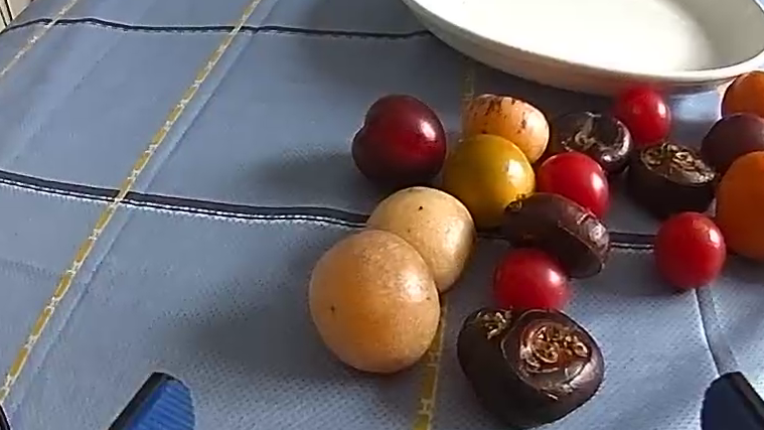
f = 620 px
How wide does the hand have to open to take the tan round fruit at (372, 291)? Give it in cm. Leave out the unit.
4.1
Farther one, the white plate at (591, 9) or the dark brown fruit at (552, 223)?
white plate
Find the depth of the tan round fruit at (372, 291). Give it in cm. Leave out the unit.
18.8
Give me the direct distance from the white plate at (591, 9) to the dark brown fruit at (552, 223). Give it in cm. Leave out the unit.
25.1
